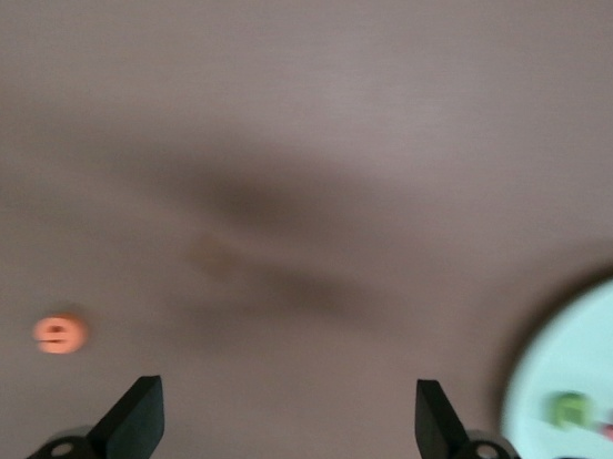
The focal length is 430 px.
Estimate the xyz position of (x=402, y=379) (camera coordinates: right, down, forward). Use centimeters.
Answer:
(6.4, 10.1, 28.4)

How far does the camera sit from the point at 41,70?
24.9 centimetres

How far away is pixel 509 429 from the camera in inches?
10.44

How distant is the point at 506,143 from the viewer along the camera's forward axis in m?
0.248

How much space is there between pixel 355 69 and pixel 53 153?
185mm

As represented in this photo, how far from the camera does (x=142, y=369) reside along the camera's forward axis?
29.0cm

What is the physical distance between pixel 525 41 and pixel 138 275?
0.269m

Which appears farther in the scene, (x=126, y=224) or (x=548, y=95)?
(x=126, y=224)

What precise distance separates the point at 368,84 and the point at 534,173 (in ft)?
0.370

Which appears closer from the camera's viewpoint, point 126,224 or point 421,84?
point 421,84

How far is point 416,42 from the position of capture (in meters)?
0.238

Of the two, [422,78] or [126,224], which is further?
[126,224]

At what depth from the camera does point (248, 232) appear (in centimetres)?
26.6

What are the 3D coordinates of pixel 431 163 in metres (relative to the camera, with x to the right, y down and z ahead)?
(0.074, -0.039, 0.253)

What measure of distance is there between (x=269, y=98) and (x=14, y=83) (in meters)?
0.147

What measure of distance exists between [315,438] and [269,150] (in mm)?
199

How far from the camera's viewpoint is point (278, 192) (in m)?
0.260

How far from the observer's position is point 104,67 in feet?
0.813

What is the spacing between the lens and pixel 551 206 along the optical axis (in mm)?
255

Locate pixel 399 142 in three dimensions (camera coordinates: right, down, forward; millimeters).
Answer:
(55, -51, 251)

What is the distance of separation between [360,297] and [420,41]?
0.511ft
